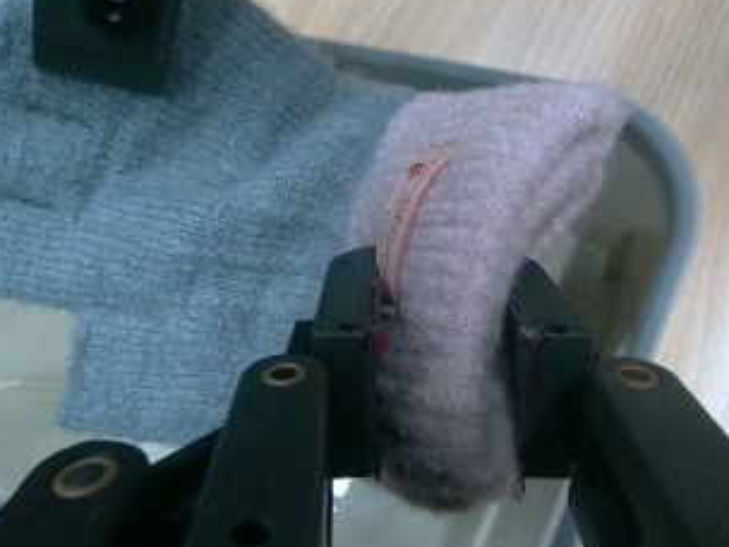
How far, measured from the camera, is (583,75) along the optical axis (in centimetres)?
23.2

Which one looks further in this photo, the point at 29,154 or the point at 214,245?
the point at 29,154

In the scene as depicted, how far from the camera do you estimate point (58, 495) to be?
5.2cm

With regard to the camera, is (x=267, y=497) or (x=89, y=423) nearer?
(x=267, y=497)

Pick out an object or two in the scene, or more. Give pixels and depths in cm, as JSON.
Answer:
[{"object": "grey knitted glove", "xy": [171, 250], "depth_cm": 11.2}, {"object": "pale pink fuzzy cuff", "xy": [473, 205], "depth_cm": 8.7}]

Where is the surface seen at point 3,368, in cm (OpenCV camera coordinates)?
(-17.3, 4.5, 25.2)

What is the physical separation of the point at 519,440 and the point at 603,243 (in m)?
0.15

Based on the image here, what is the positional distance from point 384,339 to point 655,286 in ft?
0.49

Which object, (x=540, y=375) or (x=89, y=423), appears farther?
(x=89, y=423)

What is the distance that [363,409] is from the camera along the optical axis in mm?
72

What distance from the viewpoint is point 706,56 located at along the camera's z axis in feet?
0.70

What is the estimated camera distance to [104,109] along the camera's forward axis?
0.416 ft

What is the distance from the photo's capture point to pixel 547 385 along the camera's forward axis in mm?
72

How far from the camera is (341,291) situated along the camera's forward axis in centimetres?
8.3

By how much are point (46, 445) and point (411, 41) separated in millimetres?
262

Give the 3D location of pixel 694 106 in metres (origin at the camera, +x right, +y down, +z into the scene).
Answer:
(0.137, -0.069, 0.210)

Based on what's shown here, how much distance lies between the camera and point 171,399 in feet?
0.34
